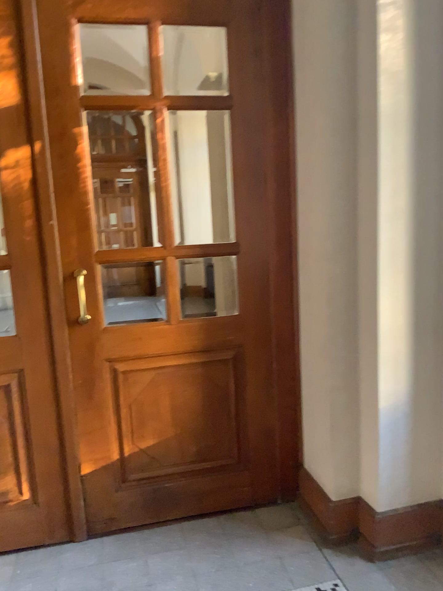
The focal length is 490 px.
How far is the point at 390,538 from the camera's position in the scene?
2.22m

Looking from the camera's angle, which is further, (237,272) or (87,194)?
(237,272)

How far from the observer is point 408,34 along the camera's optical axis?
1947mm

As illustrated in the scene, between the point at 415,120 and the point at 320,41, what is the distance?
0.53 meters

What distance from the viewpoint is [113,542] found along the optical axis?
241cm

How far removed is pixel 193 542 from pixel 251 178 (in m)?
1.81

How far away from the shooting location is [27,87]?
2139 mm

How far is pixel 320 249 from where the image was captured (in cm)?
223

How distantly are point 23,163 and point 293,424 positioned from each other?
1875mm

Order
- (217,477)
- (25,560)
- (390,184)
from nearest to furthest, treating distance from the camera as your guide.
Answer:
(390,184)
(25,560)
(217,477)

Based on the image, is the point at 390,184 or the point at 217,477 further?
the point at 217,477

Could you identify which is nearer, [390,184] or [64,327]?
[390,184]

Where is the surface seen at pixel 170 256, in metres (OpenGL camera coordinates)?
(-0.24, 0.16, -2.36)

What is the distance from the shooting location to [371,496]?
2.24 meters

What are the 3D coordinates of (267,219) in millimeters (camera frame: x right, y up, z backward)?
(237, 351, -2463)

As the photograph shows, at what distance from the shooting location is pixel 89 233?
7.54 ft

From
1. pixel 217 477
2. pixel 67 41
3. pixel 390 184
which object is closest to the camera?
pixel 390 184

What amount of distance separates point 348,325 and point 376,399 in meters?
0.34

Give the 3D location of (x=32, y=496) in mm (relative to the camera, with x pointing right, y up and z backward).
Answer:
(-920, -1013, -2391)

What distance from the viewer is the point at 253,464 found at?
2.66 m

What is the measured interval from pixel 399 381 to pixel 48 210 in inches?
68.8

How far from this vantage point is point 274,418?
8.65ft

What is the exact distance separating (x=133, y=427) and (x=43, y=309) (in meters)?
0.75
